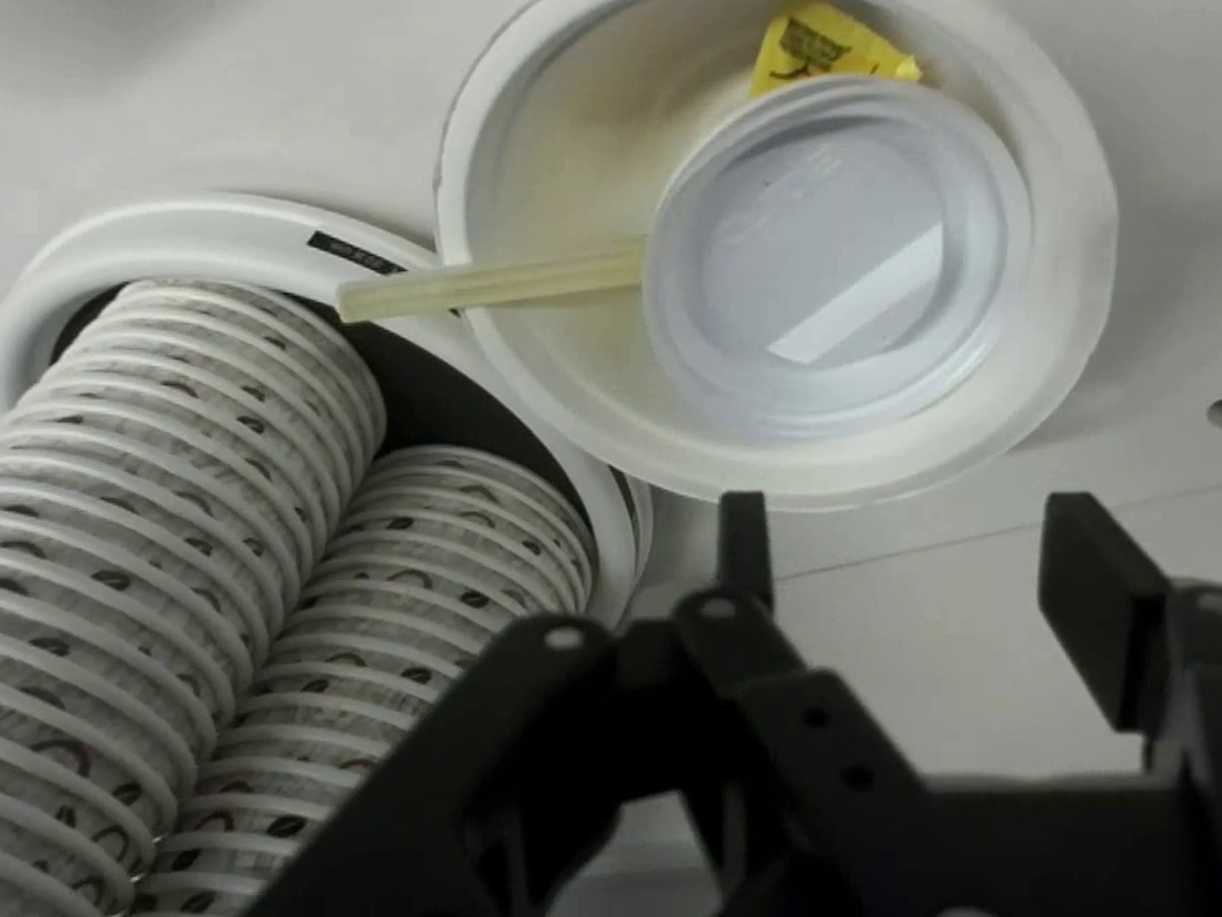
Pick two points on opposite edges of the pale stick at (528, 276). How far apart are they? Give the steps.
Actual size ≈ 7.3 cm
Edges: (337, 302), (640, 262)
Size in pixels = √((640 - 337)² + (302 - 262)²) = 306 px
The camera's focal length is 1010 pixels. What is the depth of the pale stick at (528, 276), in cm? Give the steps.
Depth = focal length × actual size / size in pixels = 1010 × 7.3 / 306 = 24.1 cm
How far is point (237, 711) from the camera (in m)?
0.268
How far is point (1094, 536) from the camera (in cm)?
14.7
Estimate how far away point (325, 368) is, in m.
0.302
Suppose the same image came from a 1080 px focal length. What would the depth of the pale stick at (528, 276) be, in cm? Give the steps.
Depth = focal length × actual size / size in pixels = 1080 × 7.3 / 306 = 25.8 cm
